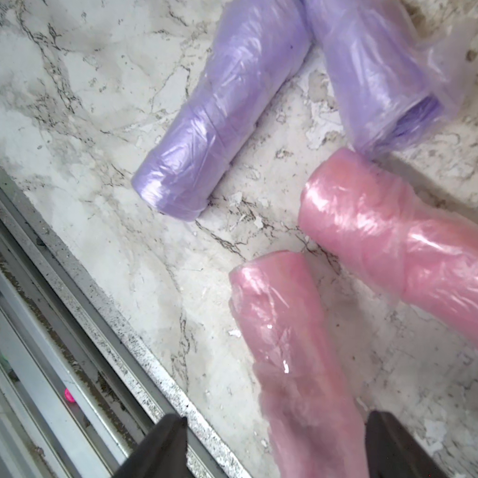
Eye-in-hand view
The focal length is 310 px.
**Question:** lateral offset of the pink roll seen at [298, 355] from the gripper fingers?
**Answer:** About 1.1cm right, I think.

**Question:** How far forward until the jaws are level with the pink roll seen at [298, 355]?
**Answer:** That'd be 3.0cm.

